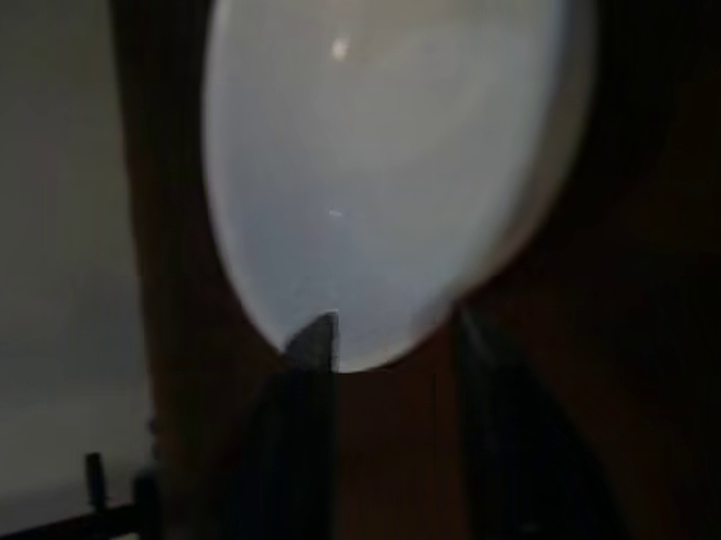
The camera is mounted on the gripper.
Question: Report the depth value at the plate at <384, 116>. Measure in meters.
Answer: ~0.198 m

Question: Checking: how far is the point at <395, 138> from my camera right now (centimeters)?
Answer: ~19.5 cm

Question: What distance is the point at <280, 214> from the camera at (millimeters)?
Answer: ~214 mm

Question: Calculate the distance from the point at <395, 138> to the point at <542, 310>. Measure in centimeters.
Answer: ~7.4 cm

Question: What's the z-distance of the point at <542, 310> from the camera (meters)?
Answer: ~0.155 m

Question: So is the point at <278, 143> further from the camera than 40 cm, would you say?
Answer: No

